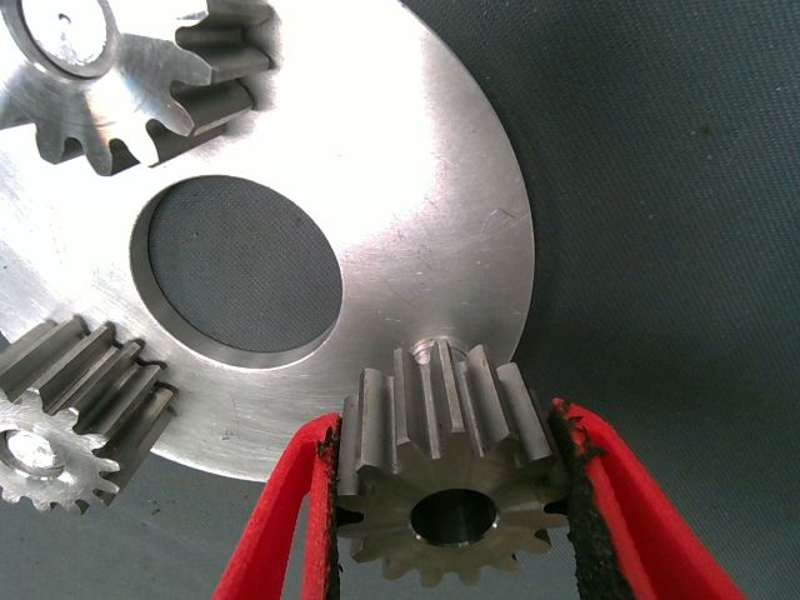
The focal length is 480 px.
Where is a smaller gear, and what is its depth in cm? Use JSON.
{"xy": [446, 481], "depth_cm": 8.0}
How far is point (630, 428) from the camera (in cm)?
13.7
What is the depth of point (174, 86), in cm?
7.5
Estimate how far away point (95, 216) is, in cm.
10.8
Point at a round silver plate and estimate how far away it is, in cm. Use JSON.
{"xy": [413, 188], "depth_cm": 10.1}
